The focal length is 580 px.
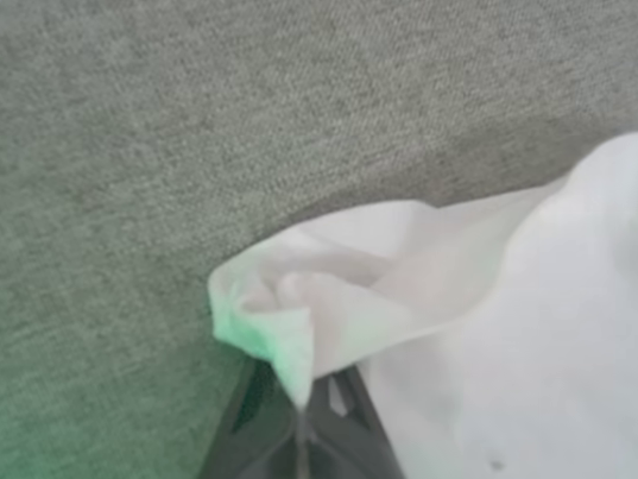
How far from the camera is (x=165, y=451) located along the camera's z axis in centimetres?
9.9

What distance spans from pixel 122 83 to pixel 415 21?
6.3cm

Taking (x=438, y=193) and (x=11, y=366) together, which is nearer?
(x=11, y=366)

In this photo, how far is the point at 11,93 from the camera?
3.88 inches

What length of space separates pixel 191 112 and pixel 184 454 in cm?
6.2

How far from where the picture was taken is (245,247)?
0.108 m

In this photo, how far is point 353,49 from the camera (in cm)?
12.0

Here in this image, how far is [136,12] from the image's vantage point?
4.24 inches

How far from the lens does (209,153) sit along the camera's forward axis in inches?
4.25

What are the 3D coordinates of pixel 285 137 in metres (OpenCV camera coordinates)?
(-0.007, -0.020, 0.113)

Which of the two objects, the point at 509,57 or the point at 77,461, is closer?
the point at 77,461

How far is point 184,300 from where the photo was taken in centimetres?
10.3

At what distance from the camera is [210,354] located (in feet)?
0.340

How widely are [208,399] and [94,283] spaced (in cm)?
2.8

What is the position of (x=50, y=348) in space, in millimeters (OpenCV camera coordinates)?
(-45, 18, 95)

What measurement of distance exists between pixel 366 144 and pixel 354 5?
0.030 m

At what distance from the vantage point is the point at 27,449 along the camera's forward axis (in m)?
0.092

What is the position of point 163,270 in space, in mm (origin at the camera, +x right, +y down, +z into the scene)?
(-28, 5, 103)

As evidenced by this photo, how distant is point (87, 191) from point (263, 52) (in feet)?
0.142
